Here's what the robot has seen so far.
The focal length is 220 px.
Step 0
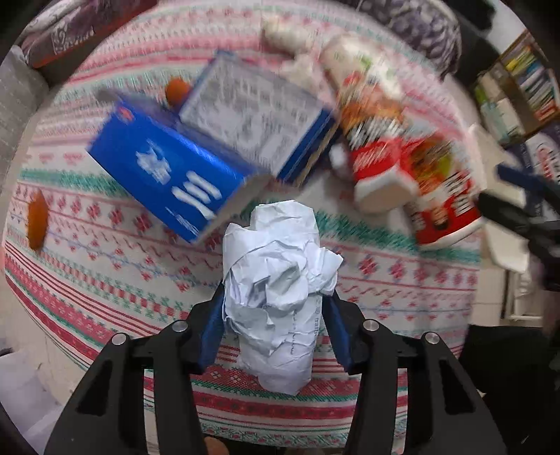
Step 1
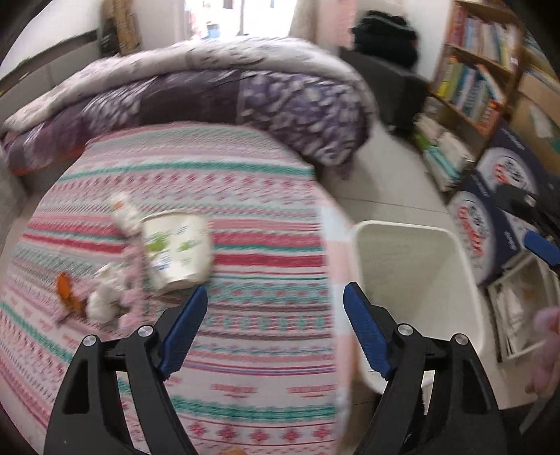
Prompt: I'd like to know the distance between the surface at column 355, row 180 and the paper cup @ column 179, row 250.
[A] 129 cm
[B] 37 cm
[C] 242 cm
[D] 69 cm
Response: D

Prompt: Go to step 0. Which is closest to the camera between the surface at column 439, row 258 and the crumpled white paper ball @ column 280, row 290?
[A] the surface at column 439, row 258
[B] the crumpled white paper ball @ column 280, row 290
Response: B

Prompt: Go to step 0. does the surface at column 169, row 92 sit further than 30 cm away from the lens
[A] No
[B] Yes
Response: A

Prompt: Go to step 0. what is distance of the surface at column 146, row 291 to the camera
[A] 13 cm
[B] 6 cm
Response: A

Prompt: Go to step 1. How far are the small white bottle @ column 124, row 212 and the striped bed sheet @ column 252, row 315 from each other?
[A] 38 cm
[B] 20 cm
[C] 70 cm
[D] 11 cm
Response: B

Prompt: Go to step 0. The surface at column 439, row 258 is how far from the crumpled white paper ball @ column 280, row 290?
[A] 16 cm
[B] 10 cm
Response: A

